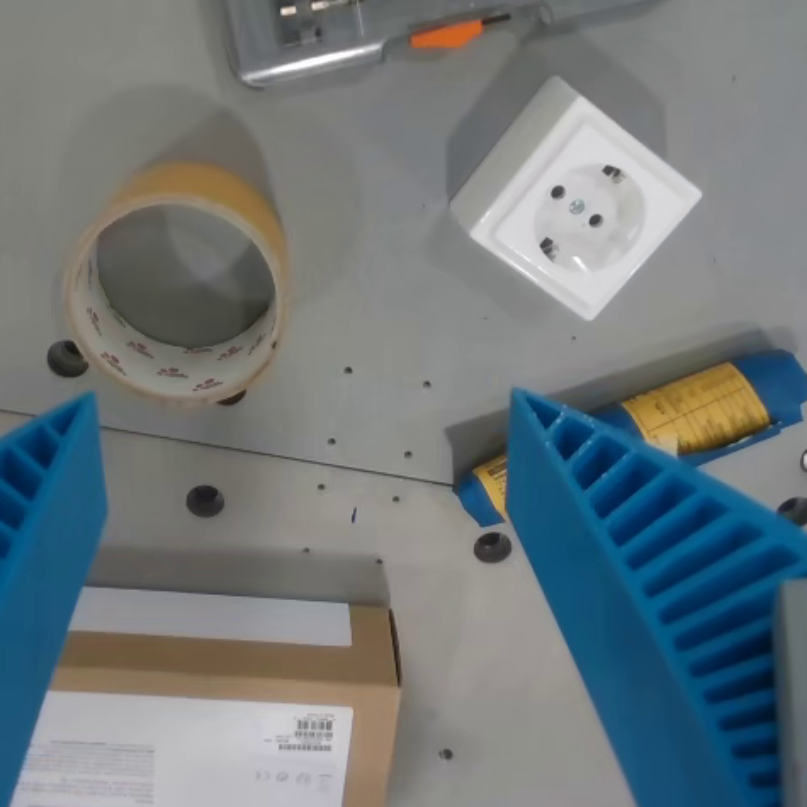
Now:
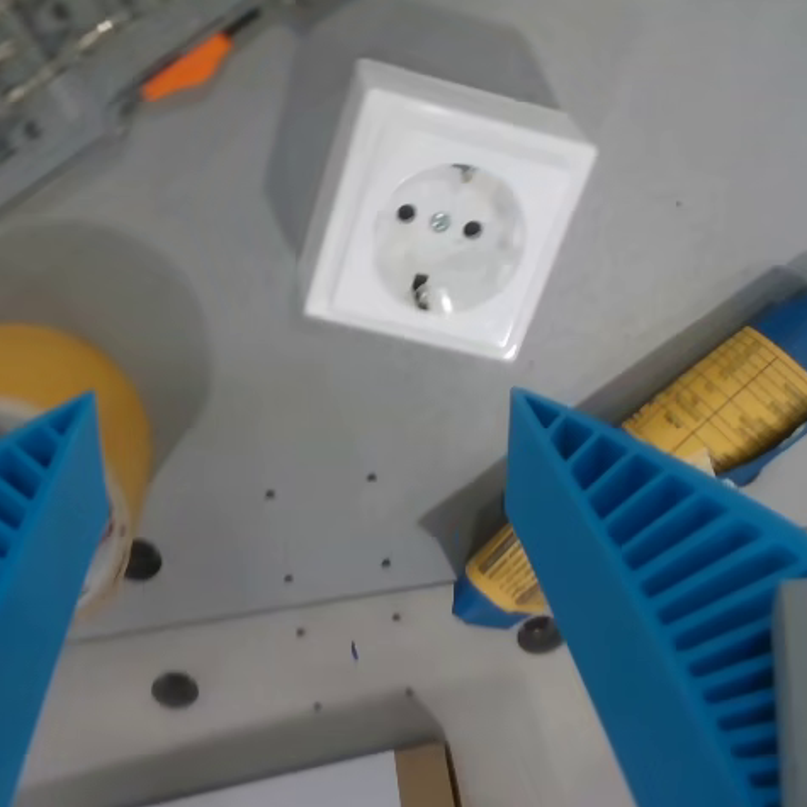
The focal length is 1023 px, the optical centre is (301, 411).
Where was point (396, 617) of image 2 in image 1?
[396, 499]
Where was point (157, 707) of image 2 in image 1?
[187, 511]
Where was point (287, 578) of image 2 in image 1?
[331, 441]
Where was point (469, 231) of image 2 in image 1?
[593, 221]
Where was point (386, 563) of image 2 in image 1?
[408, 454]
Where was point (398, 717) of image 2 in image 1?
[363, 580]
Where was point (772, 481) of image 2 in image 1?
hidden
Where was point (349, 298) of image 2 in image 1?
[506, 234]
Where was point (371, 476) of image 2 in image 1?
[426, 383]
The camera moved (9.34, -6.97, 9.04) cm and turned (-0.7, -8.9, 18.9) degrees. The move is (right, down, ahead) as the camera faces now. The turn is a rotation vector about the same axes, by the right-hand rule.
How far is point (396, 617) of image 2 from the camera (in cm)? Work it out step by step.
In image 1: (396, 499)
Lens distortion: small
Without the rotation = (396, 499) rotated by (0.7, 8.9, -18.9) degrees = (579, 426)
Disparity in y = 426 - 617 = -191 px
Pixels from centre = 426 - 411 = 15 px
Depth = (focal length × move down - pixels from centre × move ahead) / disparity = (1023 × (-6.97) - 15 × 9.04) / (-191) = (-7130.31 - 135.6) / (-191) = -7265.91 / (-191) = 38.0 cm
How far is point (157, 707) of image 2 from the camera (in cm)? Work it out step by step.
In image 1: (187, 511)
Lens distortion: small
Without the rotation = (187, 511) rotated by (0.7, 8.9, -18.9) degrees = (380, 504)
Disparity in x = 380 - 157 = 223 px
Pixels from centre = 380 - 301 = 79 px
Depth = (focal length × move right - pixels from centre × move ahead) / disparity = (1023 × 9.34 - 79 × 9.04) / 223 = (9554.82 - 714.16) / 223 = 8840.66 / 223 = 39.6 cm
